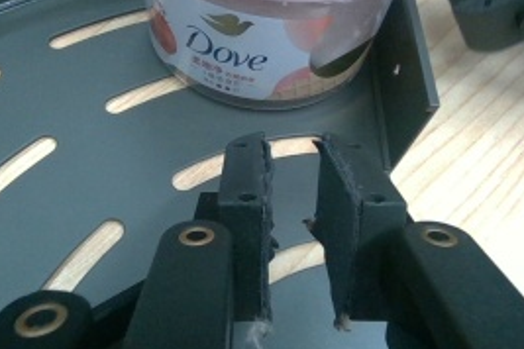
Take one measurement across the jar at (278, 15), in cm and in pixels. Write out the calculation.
Actual size ≈ 8.0 cm
Endpoints: (150, 15), (383, 15)
Size in pixels = 383 − 150 = 233 px
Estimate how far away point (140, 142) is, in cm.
15.0
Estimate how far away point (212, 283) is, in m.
0.061
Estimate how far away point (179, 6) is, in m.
0.132
